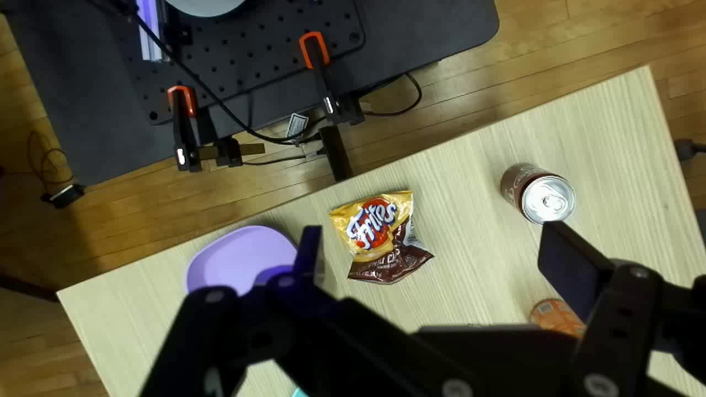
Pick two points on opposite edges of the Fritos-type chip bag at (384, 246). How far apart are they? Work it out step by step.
Actual size ~ 11.3 cm
Opposite edges: (369, 197), (395, 281)
Apparent size = sqrt((395 - 369)**2 + (281 - 197)**2) = 88 px
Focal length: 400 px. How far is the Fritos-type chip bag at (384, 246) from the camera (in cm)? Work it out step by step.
Depth = focal length * actual size / apparent size = 400 * 11.3 / 88 = 51.4 cm
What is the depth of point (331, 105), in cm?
45.9
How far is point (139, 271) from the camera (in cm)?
62.4
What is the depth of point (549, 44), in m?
1.131
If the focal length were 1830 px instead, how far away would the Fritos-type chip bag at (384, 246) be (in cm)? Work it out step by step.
Depth = focal length * actual size / apparent size = 1830 * 11.3 / 88 = 235.0 cm
